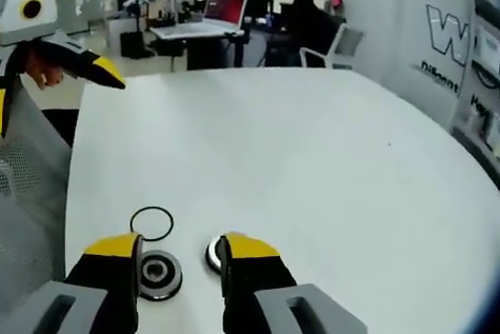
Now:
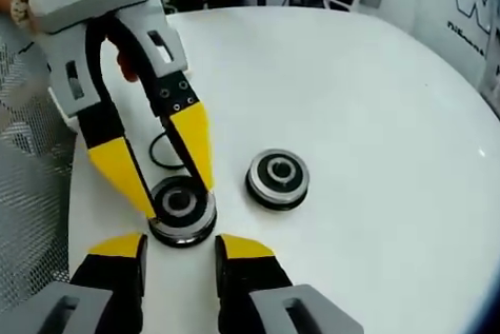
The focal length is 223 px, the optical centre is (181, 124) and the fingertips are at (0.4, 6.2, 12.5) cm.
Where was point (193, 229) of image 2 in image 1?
[166, 291]
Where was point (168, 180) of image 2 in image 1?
[146, 254]
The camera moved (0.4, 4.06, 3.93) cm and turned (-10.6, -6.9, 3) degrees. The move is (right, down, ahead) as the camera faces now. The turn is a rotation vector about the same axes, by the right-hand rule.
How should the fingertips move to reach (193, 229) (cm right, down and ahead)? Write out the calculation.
Same point in image 1: (166, 291)
Lens distortion: too large to triangulate
Depth ≈ 11.3 cm
Right of the camera ≈ 0.7 cm
Down from the camera ≈ 5.7 cm
Offset = (right, down, depth) - fingertips = (0.7, 5.7, 11.3) - (0.4, 6.2, 12.5) = (0.3, -0.5, -1.2) cm
Is that point where the fingertips would close? yes
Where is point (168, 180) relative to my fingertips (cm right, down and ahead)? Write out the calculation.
Same point in image 1: (146, 254)
Lens distortion: too large to triangulate
Depth ≈ 13.8 cm
Right of the camera = (x - centre x) × depth / focal length = (168 - 181) × 13.8 / 223 = -0.8 cm
Down from the camera = (y - centre y) × depth / focal length = (180 - 124) × 13.8 / 223 = 3.5 cm
Offset = (right, down, depth) - fingertips = (-0.8, 3.5, 13.8) - (0.4, 6.2, 12.5) = (-1.2, -2.7, 1.3) cm
Is that point where the fingertips would close? no
